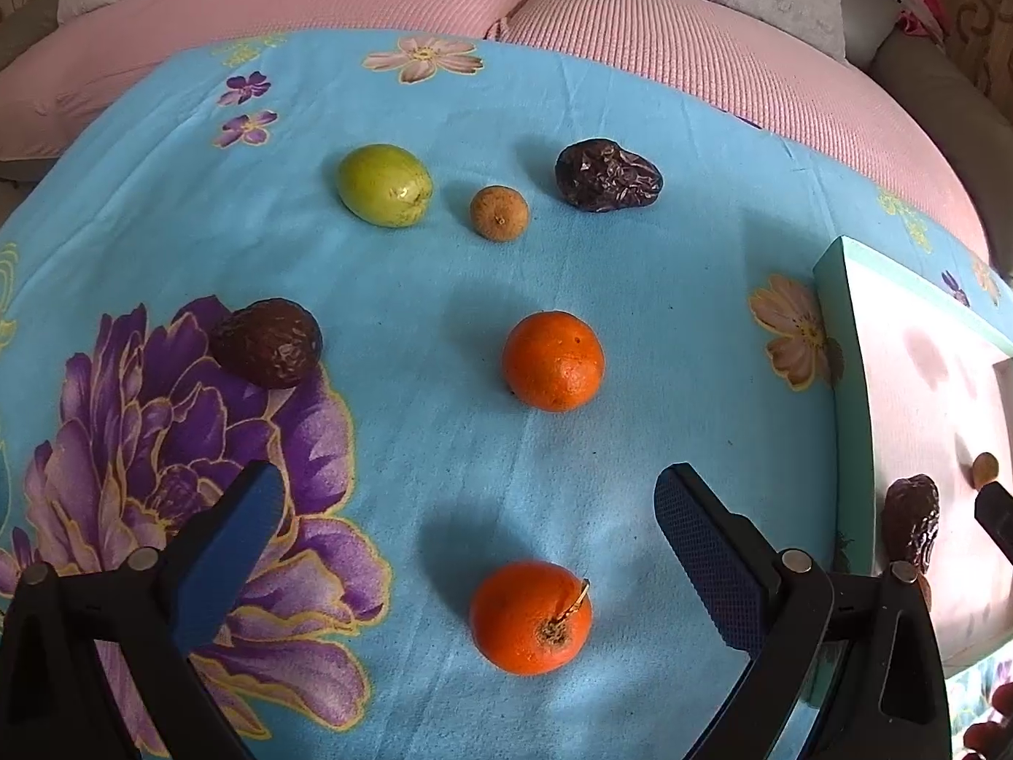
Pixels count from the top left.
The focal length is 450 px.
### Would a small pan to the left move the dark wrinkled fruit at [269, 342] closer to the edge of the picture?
No

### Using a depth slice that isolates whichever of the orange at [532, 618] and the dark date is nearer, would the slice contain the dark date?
No

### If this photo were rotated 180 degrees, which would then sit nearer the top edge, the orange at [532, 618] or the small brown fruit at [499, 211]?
The orange

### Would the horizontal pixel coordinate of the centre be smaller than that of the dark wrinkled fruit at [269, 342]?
No

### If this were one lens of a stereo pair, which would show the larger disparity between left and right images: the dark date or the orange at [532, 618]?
The orange

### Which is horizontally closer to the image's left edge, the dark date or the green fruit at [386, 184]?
The green fruit

